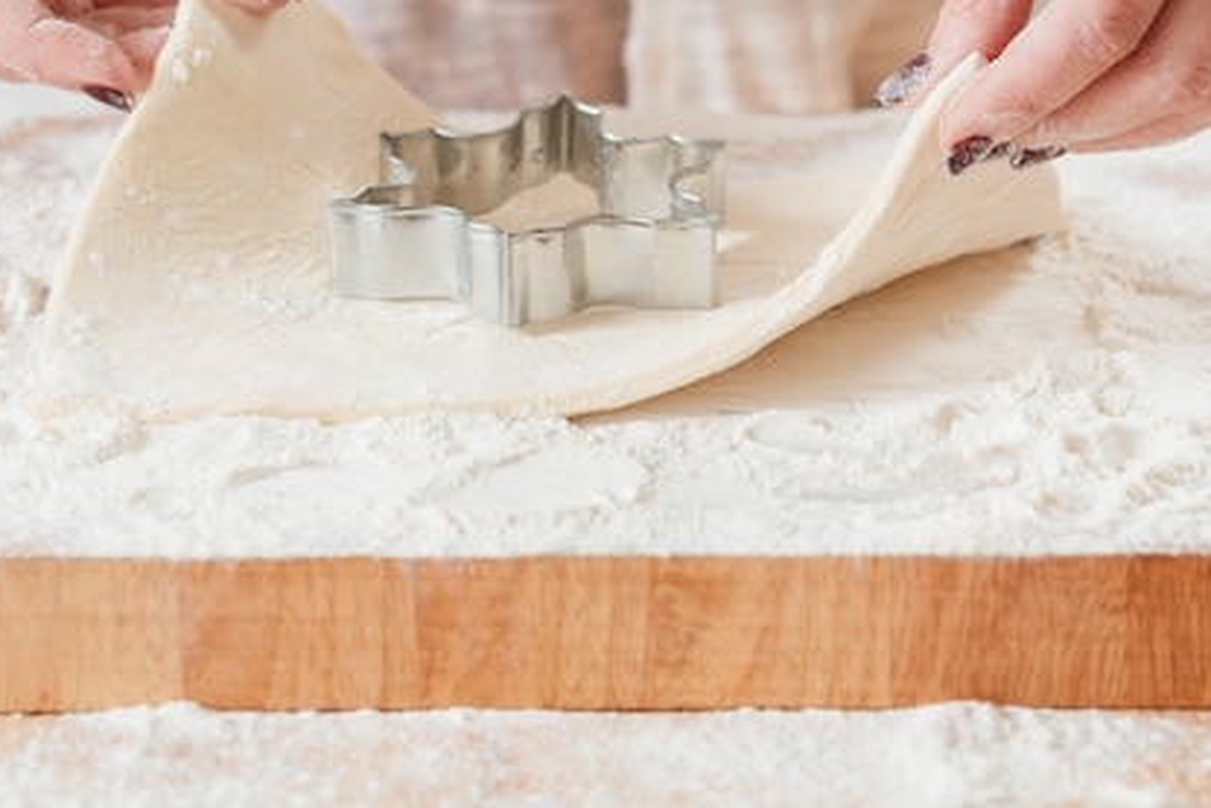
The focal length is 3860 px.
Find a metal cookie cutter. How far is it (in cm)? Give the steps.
Pixel: (535, 261)
Opposite edges: (331, 226), (722, 211)
Size in pixels = sqrt((722 - 331)^2 + (226 - 211)^2) = 391 px
Physical size: about 9.5 cm
Depth = focal length * physical size / size in pixels = 3860 * 9.5 / 391 = 93.8 cm
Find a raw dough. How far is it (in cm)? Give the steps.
Pixel: (313, 123)
Opposite edges: (68, 255), (1057, 220)
Size in pixels = sqrt((1057 - 68)^2 + (255 - 220)^2) = 990 px
Physical size: about 24.0 cm
Depth = focal length * physical size / size in pixels = 3860 * 24.0 / 990 = 93.6 cm
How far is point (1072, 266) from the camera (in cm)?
98.0
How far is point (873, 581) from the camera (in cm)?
80.7
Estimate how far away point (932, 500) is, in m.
0.836
